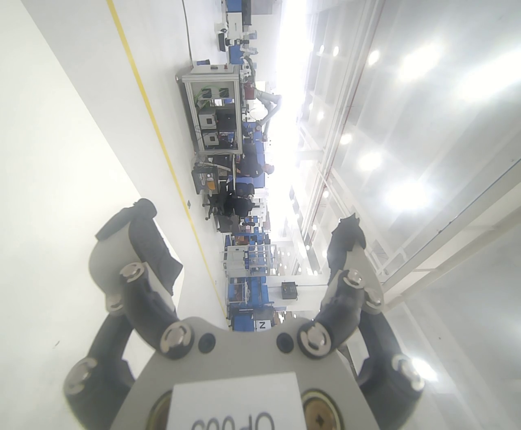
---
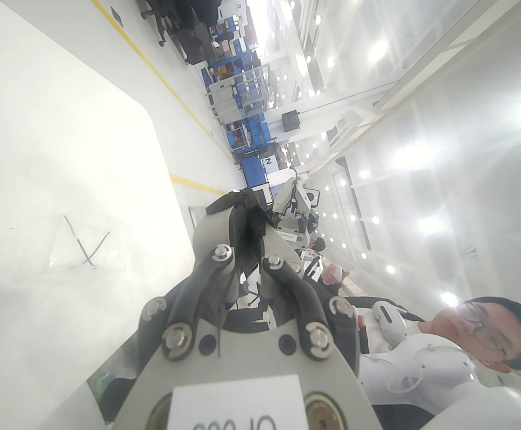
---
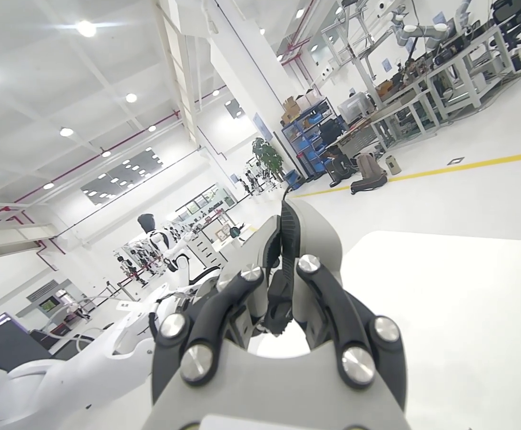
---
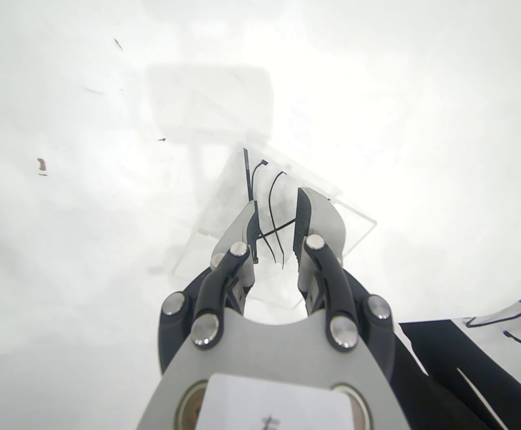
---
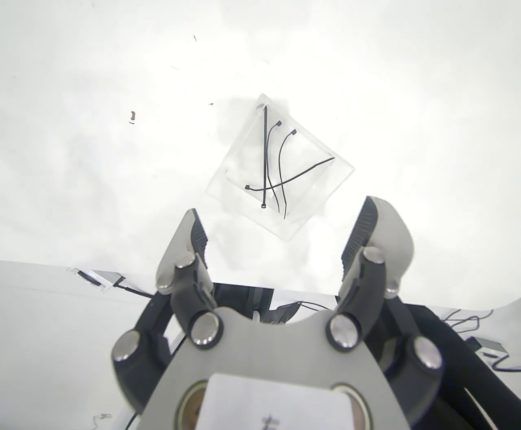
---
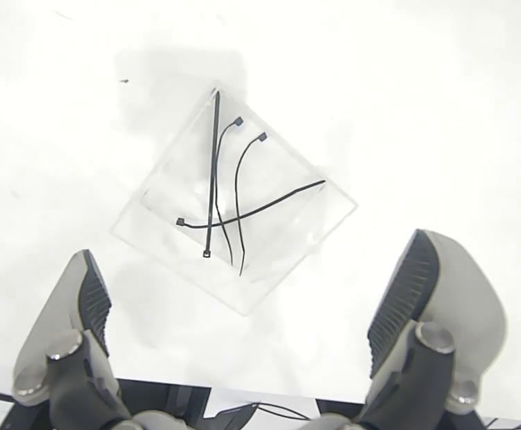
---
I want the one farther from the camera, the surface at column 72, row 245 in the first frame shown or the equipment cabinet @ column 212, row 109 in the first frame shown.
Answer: the equipment cabinet @ column 212, row 109 in the first frame shown
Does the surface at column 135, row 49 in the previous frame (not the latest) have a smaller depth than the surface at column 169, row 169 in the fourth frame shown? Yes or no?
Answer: no
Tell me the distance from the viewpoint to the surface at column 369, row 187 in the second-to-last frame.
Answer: 0.20 m
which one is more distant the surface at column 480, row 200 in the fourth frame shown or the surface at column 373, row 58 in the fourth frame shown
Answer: the surface at column 480, row 200 in the fourth frame shown
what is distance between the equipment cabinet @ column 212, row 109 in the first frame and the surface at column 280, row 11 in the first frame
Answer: 5.24 m
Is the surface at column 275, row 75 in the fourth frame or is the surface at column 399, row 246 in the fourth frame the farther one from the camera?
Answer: the surface at column 399, row 246 in the fourth frame
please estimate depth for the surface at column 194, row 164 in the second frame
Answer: 2.76 m
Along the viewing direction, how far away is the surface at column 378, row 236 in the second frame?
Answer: 5.78 m
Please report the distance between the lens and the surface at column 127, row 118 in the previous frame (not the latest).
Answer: 0.17 m
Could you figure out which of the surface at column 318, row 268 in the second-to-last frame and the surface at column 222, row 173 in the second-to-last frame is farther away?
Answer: the surface at column 318, row 268 in the second-to-last frame
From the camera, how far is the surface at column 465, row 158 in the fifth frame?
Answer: 0.18 m
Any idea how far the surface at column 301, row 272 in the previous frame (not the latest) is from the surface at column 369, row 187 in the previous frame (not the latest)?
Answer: 0.14 m
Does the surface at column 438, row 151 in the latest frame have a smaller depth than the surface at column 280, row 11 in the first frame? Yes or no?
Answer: yes
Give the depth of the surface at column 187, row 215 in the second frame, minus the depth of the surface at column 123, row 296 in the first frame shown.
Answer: 2.05 m
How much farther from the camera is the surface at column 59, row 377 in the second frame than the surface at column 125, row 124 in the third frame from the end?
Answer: 0.12 m
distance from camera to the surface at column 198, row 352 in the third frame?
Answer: 0.06 m
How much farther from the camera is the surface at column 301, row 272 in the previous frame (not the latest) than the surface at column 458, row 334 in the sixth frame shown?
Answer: 0.17 m
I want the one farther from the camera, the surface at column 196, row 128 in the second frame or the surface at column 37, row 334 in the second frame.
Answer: the surface at column 196, row 128 in the second frame
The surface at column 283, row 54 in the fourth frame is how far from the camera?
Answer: 0.10 m
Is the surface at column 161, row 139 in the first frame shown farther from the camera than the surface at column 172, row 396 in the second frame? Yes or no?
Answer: yes
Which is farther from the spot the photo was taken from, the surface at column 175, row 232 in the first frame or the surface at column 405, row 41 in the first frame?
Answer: the surface at column 405, row 41 in the first frame
